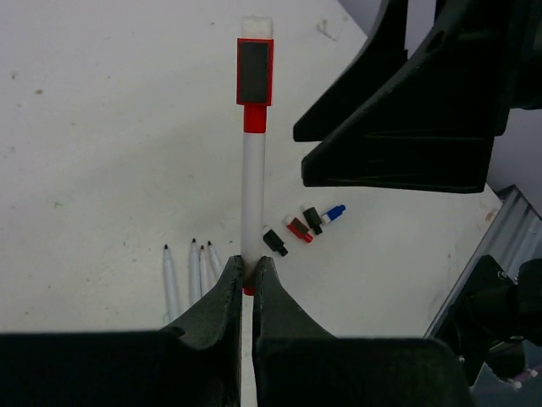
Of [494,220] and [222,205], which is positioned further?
[494,220]

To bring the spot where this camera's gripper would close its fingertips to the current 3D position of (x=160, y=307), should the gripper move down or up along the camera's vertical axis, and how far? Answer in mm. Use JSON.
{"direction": "down", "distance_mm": 71}

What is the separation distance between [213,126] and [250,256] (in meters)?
0.302

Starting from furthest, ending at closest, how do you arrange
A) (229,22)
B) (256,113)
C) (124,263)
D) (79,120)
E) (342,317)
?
(229,22)
(342,317)
(79,120)
(124,263)
(256,113)

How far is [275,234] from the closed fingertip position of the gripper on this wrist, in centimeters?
22.8

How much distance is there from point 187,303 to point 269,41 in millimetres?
269

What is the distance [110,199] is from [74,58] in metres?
0.173

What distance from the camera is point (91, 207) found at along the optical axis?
31.6 centimetres

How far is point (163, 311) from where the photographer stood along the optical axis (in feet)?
1.019

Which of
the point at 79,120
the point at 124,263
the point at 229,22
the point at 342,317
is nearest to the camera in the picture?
the point at 124,263

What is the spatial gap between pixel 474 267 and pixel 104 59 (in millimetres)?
580

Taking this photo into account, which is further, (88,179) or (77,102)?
(77,102)

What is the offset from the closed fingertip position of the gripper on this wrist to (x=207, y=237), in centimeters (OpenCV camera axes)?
(-6.5, 0.9, 20.5)

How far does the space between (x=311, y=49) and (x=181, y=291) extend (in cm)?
42.4

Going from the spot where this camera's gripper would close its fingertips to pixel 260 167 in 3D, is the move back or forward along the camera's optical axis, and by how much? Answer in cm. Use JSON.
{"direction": "back", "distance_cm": 1.8}

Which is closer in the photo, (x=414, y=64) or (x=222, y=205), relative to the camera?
(x=414, y=64)

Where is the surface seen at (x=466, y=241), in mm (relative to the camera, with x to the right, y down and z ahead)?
(302, 56, 522)

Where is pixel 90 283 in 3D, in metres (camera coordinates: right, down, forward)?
(-0.167, 0.069, 0.294)

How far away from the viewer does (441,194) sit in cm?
53.8

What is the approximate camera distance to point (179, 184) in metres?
0.361

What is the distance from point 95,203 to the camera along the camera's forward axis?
319mm

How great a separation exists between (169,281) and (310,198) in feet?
0.656

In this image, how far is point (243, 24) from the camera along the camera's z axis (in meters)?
0.115

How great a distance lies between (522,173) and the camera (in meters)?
0.606

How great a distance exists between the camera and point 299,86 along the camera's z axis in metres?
0.491

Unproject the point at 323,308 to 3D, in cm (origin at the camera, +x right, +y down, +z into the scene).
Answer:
(5.5, 11.7, 38.0)

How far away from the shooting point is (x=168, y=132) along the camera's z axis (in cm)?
37.7
